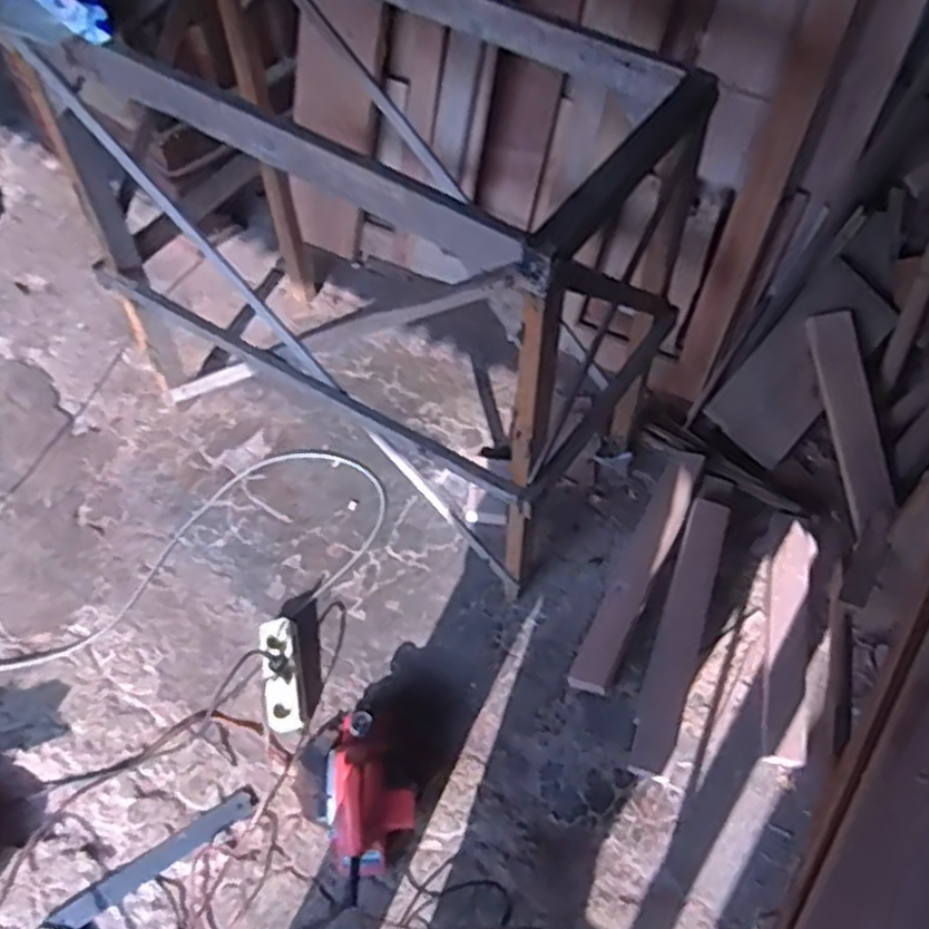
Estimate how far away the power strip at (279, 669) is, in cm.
142.1
